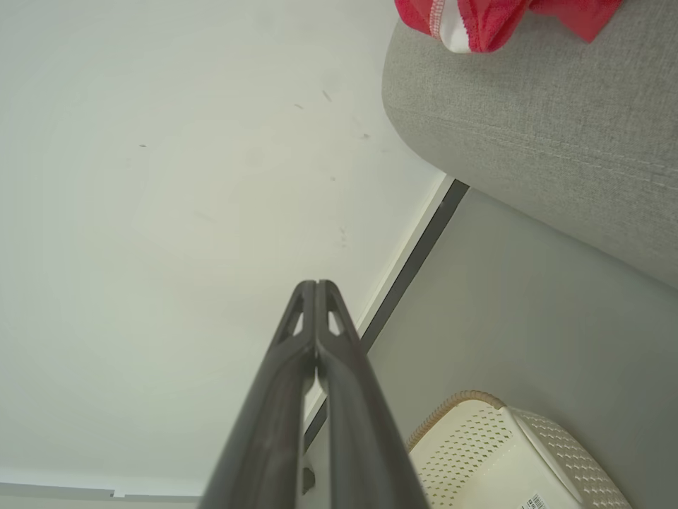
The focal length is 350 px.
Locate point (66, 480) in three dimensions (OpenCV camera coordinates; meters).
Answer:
(-0.735, 0.607, 0.840)

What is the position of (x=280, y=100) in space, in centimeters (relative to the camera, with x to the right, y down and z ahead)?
(-9.1, -24.1, 55.1)

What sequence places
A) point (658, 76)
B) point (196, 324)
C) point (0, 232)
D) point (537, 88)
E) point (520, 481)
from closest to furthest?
point (658, 76), point (537, 88), point (520, 481), point (0, 232), point (196, 324)

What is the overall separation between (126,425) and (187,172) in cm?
68.1

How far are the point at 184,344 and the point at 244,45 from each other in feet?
1.91

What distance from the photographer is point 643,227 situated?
183mm

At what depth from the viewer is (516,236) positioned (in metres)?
0.58

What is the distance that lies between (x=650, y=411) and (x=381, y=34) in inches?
23.64

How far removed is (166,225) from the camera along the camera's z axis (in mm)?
605

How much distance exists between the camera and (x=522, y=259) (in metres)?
0.56

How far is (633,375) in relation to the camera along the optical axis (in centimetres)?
38.3

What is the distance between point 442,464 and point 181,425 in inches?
27.09

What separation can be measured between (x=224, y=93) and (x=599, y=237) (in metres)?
0.51

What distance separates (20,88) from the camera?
47.1 centimetres

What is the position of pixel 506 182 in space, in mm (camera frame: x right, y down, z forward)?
(139, -60, 291)

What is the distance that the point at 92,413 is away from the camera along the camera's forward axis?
779 millimetres

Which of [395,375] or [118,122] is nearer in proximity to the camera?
[118,122]

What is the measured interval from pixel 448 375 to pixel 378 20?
1.958ft

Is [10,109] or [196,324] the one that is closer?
[10,109]

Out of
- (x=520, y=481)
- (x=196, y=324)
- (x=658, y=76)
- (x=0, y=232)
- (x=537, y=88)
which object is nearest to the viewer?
(x=658, y=76)

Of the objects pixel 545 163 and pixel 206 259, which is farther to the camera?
pixel 206 259

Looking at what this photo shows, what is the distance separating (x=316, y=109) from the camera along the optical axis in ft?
1.86

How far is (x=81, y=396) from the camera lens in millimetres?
748
